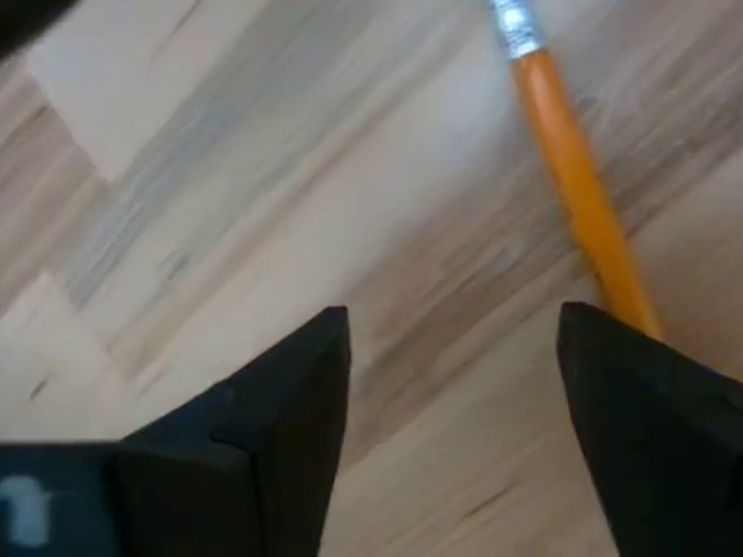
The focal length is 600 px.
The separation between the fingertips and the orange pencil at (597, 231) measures 3 cm.
